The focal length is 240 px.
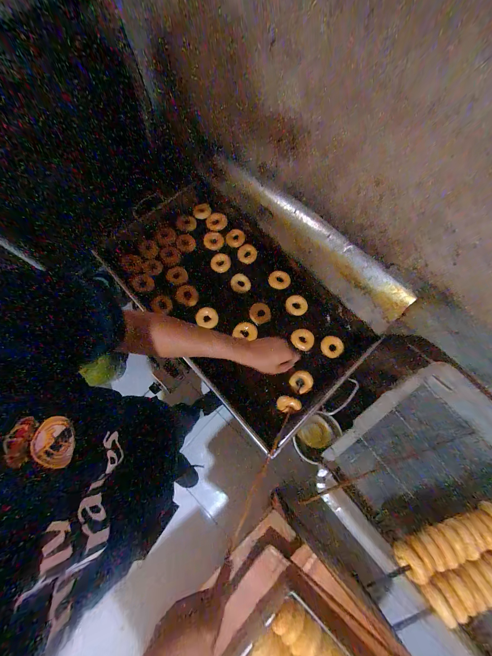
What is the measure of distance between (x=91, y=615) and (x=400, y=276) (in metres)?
1.179

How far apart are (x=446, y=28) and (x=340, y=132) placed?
0.191 metres

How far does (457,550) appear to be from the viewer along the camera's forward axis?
545mm

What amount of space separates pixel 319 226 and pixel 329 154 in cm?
19.6

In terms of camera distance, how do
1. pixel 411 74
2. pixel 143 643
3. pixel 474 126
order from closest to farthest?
pixel 411 74, pixel 474 126, pixel 143 643

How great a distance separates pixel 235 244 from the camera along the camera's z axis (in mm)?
855

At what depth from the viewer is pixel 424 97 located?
1.394 ft

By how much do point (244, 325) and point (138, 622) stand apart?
79.5 cm

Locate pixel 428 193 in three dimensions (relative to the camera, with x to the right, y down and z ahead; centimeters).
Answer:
(41.9, -30.8, 54.1)

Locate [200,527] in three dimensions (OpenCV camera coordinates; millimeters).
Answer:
(-132, 585, 692)

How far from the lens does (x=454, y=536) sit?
1.837ft

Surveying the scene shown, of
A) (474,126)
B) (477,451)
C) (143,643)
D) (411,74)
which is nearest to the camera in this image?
(411,74)

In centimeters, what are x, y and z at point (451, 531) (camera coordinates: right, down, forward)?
(49.4, 48.9, 56.7)

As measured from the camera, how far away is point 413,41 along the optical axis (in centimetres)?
35.8

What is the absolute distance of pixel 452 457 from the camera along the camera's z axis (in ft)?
2.153

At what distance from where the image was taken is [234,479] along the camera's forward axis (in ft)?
2.420

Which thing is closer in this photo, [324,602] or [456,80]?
[456,80]

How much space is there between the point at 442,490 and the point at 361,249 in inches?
27.29

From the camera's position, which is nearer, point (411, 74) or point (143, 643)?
point (411, 74)

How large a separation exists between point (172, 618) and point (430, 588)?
0.612 metres

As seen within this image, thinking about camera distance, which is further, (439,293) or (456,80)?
(439,293)

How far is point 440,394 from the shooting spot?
2.227 feet

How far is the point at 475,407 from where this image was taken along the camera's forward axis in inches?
25.82
